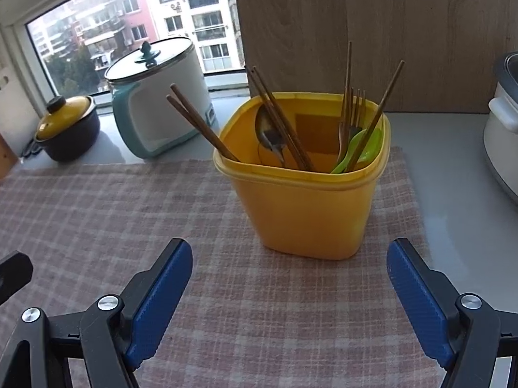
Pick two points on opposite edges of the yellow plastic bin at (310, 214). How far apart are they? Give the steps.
True size ≈ 17.0 cm
Opposite edges: (271, 248), (321, 93)
Apparent size = √((321 - 271)² + (248 - 93)²) = 163 px
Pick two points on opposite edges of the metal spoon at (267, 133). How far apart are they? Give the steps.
True size ≈ 5.7 cm
Opposite edges: (256, 114), (284, 161)
Apparent size = √((284 - 256)² + (161 - 114)²) = 55 px
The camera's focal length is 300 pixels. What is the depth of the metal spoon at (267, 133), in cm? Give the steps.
Distance from the camera = focal length × true size / apparent size = 300 × 5.7 / 55 = 31.1 cm
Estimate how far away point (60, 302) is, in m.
0.277
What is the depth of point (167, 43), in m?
0.493
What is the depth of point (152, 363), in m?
0.230
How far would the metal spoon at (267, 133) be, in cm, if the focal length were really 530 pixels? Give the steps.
Distance from the camera = focal length × true size / apparent size = 530 × 5.7 / 55 = 54.9 cm
